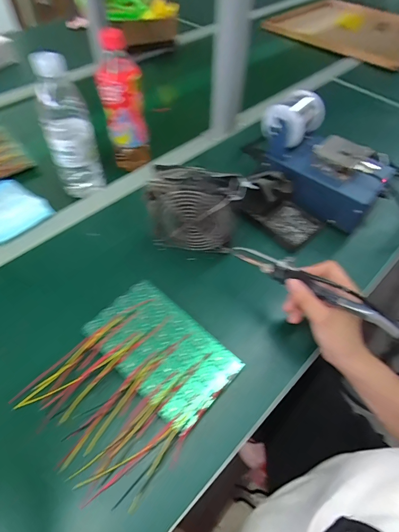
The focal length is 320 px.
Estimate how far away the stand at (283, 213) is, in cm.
50.4
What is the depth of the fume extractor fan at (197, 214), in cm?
45.8
